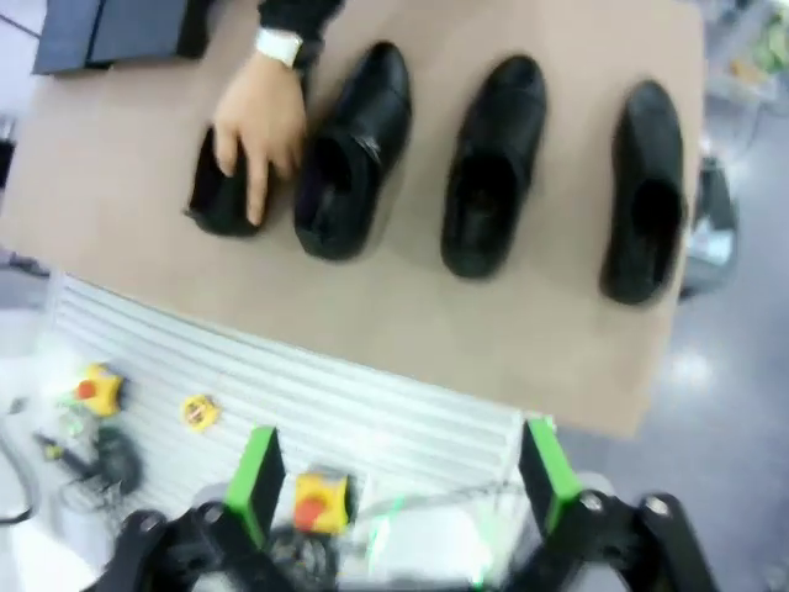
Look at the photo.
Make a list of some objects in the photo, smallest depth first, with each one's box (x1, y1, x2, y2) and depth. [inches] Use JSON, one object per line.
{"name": "black box", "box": [90, 0, 212, 63], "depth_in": 20.0}
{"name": "black box", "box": [33, 0, 104, 74], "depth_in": 21.0}

